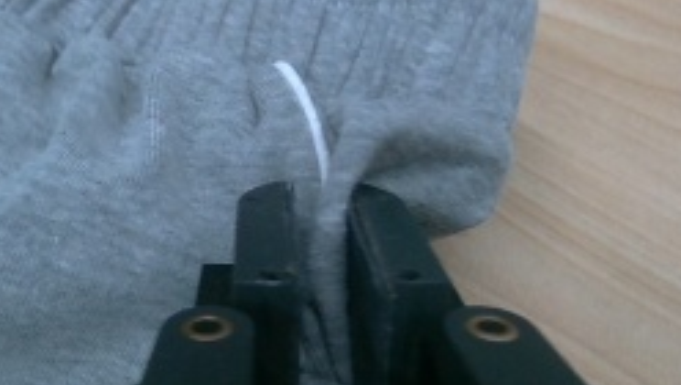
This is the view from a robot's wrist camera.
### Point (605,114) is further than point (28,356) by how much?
~7.6 centimeters

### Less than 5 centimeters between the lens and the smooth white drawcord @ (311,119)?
No

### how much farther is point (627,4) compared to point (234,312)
~11.3 centimeters

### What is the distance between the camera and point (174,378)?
~5.9 centimeters

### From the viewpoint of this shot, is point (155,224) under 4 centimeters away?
No

